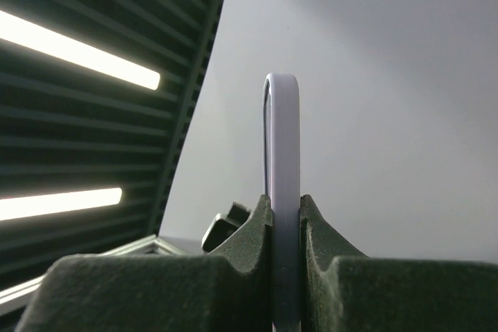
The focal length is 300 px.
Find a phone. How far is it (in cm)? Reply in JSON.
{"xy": [280, 89], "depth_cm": 10.8}
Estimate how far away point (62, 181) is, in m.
2.032
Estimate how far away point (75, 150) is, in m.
2.040
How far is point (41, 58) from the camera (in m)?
1.716
